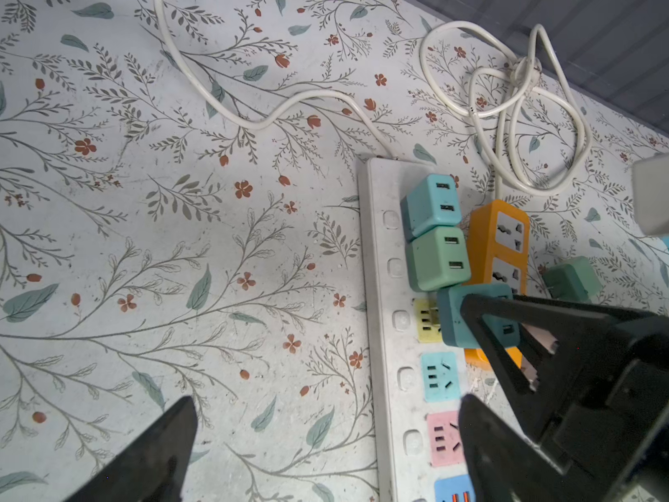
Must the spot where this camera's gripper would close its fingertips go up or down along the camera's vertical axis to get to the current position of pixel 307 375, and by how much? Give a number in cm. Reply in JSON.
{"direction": "down", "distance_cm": 4.6}

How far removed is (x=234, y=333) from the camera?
22.4cm

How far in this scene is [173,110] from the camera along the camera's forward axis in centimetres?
25.5

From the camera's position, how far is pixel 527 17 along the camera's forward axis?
425mm

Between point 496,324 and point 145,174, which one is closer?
point 496,324

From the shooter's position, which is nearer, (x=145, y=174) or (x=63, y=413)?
(x=63, y=413)

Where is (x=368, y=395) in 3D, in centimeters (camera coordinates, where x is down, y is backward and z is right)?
(11.6, -24.3, 2.9)

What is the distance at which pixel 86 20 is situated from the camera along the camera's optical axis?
251 mm

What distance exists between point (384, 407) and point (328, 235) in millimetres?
143

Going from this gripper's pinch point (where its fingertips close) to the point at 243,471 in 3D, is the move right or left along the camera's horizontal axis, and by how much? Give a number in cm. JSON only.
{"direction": "left", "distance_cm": 6.4}

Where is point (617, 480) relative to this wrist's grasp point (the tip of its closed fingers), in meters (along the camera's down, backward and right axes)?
(0.028, -0.010, 0.106)

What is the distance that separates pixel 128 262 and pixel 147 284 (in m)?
0.023

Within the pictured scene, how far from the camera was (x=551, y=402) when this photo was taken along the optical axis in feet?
0.450

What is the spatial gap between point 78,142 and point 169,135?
68mm

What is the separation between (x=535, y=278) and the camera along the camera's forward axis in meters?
0.333

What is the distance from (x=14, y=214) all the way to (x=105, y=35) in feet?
0.564

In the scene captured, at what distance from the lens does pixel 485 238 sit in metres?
0.293

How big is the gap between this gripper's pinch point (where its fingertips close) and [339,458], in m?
0.166

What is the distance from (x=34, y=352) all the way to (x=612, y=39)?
0.753m

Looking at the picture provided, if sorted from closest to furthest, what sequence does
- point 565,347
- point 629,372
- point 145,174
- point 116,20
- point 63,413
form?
point 629,372
point 565,347
point 63,413
point 145,174
point 116,20

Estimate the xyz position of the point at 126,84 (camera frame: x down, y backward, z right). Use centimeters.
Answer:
(-14.1, -24.8, -18.8)

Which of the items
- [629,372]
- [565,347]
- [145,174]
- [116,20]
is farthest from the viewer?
[116,20]

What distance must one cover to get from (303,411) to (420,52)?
0.412 metres

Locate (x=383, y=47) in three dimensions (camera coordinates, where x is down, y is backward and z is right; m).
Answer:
(-0.239, -0.355, 0.061)

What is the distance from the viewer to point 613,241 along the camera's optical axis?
0.390 metres

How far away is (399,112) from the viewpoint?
33.5 cm

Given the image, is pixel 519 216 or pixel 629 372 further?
pixel 519 216
